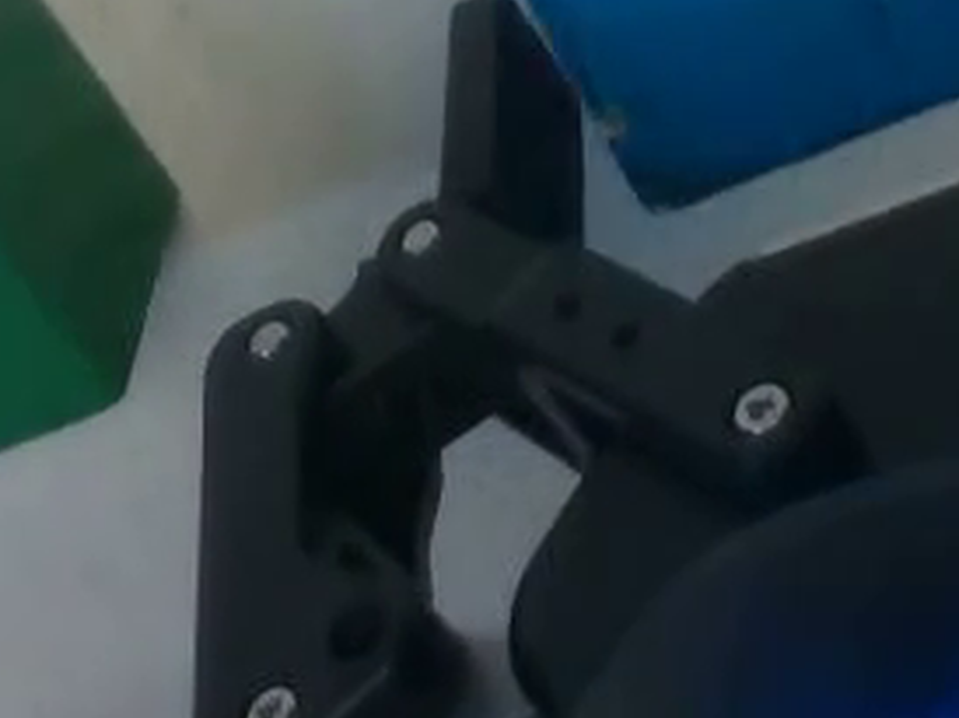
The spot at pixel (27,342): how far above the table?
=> 5.0 centimeters
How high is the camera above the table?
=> 26.6 centimeters
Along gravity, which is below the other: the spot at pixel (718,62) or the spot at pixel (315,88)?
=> the spot at pixel (315,88)
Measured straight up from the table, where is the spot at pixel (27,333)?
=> 5.1 centimeters
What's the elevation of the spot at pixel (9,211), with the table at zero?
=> 4.4 centimeters
